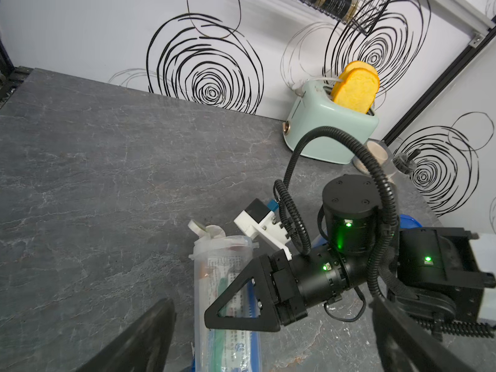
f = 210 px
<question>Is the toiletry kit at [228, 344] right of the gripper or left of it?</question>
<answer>left</answer>
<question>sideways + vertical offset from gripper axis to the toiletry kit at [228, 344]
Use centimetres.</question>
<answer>4.3 cm to the left and 13.8 cm down</answer>
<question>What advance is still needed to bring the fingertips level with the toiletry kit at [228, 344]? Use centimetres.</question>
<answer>5.8 cm</answer>
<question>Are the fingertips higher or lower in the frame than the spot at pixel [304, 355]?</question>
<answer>higher</answer>
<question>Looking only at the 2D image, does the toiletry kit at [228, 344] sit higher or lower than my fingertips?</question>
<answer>lower</answer>
